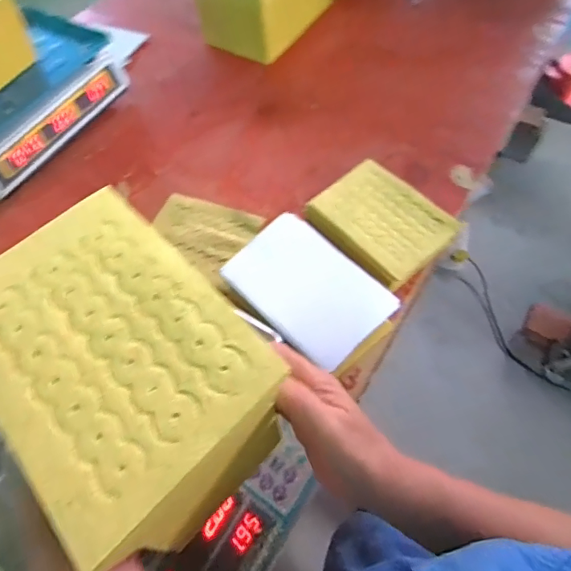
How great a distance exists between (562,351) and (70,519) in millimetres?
1298

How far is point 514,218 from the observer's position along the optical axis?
5.396ft

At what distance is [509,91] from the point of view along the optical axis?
34.07 inches

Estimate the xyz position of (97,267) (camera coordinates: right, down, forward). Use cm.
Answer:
(-10.7, -1.1, 24.2)

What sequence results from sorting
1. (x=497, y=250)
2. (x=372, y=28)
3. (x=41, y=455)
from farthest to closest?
(x=497, y=250) → (x=372, y=28) → (x=41, y=455)

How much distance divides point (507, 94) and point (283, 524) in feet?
2.735

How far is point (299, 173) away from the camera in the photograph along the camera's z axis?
67.1 cm

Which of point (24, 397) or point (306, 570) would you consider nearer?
point (24, 397)

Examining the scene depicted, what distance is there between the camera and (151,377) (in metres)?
0.220

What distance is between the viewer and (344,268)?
0.517m

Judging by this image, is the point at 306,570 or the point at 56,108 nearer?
the point at 56,108

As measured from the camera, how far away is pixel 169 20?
2.849 ft

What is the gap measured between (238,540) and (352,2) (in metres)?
0.887

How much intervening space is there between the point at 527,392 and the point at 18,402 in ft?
4.804

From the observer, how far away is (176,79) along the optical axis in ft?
2.675

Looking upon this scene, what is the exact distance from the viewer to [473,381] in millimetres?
1425

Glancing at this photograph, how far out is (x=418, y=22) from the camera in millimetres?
775

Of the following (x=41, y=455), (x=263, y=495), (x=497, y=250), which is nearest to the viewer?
(x=41, y=455)

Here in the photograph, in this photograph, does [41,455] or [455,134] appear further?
[455,134]

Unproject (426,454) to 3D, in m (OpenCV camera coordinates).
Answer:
(0.430, 0.515, 1.513)

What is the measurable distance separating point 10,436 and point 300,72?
74.4 cm

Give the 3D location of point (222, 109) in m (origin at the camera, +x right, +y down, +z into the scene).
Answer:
(-0.115, -0.316, 0.757)

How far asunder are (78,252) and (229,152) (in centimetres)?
49.7
